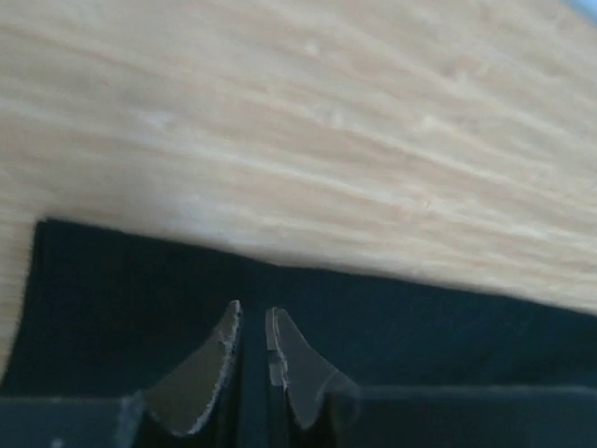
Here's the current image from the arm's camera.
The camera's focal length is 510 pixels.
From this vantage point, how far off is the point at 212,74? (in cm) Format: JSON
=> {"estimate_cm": 16.1}
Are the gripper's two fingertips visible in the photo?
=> Yes, both are visible.
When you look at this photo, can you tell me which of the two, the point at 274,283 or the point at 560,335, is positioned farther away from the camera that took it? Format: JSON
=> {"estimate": "point at 560,335"}
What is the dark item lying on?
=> The dark item is lying on a light wood-look surface.
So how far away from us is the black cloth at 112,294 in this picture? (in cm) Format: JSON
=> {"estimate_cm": 15.4}
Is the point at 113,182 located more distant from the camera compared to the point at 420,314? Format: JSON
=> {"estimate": false}
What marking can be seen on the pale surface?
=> It has streaky, wood-like grain lines.
